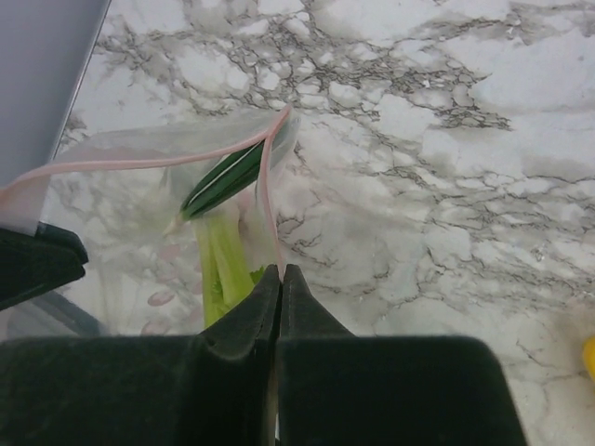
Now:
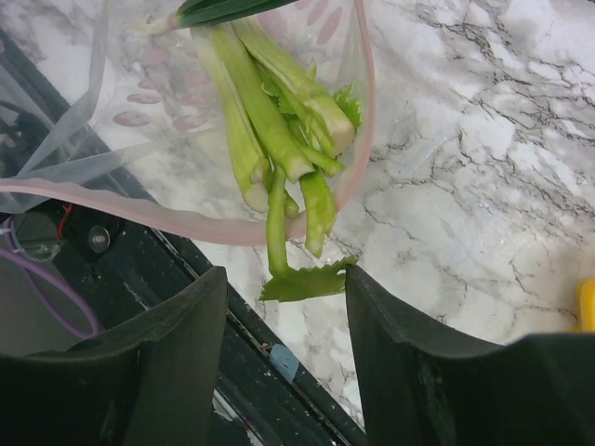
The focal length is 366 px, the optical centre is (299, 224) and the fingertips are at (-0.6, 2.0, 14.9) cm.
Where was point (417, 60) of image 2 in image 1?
[371, 204]
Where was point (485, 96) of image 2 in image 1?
[434, 215]
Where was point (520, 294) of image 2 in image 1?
[539, 369]
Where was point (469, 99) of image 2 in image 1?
[423, 221]
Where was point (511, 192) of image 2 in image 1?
[490, 284]
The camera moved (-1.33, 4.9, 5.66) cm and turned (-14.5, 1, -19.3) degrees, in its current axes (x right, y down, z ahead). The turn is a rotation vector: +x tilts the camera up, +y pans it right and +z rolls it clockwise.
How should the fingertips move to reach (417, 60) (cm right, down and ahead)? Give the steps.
In image 1: (371, 204)
Lens distortion: small
With the camera's turn undone = (371, 204) rotated by (14.5, -1, 19.3) degrees = (386, 135)
Parallax in y = 135 - 60 = 75 px
Pixels from centre = 135 - 224 = -89 px
Depth = (focal length * move down - pixels from centre * move ahead) / parallax = (366 * 4.9 - (-89) * 5.66) / 75 = (1793.4 - (-503.74)) / 75 = 2297.14 / 75 = 30.6 cm
Right of the camera = (x - centre x) * depth / focal length = (417 - 299) * 30.6 / 366 = 9.9 cm
Down from the camera = (y - centre y) * depth / focal length = (60 - 224) * 30.6 / 366 = -13.7 cm
Offset = (right, down, depth) - fingertips = (9.9, -13.7, 30.6) - (-0.6, 2.0, 14.9) = (10.5, -15.7, 15.7) cm
Is that point where the fingertips would close? no
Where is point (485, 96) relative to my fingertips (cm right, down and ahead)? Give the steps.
In image 1: (434, 215)
Lens distortion: small
With the camera's turn undone = (434, 215) rotated by (14.5, -1, 19.3) degrees = (441, 168)
Parallax in y = 168 - 96 = 72 px
Pixels from centre = 168 - 224 = -56 px
Depth = (focal length * move down - pixels from centre * move ahead) / parallax = (366 * 4.9 - (-56) * 5.66) / 72 = (1793.4 - (-316.96)) / 72 = 2110.36 / 72 = 29.3 cm
Right of the camera: about 15.1 cm
Down from the camera: about -10.4 cm
Offset = (right, down, depth) - fingertips = (15.1, -10.4, 29.3) - (-0.6, 2.0, 14.9) = (15.7, -12.4, 14.4) cm
Is that point where the fingertips would close? no
